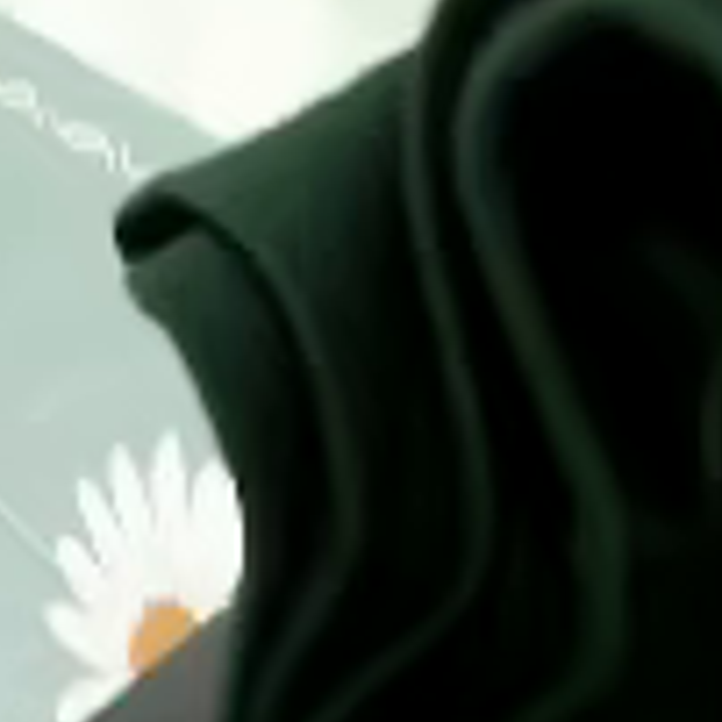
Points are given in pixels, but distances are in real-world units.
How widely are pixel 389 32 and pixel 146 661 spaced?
191 mm

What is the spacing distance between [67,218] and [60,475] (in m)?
0.07

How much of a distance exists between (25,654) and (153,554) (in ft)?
0.27

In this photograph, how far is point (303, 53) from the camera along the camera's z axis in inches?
14.78

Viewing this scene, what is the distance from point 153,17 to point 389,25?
8.9 centimetres

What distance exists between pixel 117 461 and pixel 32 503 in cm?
5.1

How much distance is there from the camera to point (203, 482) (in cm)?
42.1

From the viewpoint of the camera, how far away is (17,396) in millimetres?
486

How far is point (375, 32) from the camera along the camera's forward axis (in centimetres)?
35.8

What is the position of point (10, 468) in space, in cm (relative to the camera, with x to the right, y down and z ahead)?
(-10.7, 3.3, 49.4)

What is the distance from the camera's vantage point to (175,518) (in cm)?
43.0

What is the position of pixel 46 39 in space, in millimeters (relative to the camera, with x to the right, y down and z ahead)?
(-89, -91, 459)

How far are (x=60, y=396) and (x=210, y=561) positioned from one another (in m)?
0.08

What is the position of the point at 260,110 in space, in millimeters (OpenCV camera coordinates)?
(-24, -60, 390)

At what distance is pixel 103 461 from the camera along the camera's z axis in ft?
1.49

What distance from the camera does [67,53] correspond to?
45.0cm

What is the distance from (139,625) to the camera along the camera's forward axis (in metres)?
0.45

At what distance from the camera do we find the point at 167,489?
0.43 m
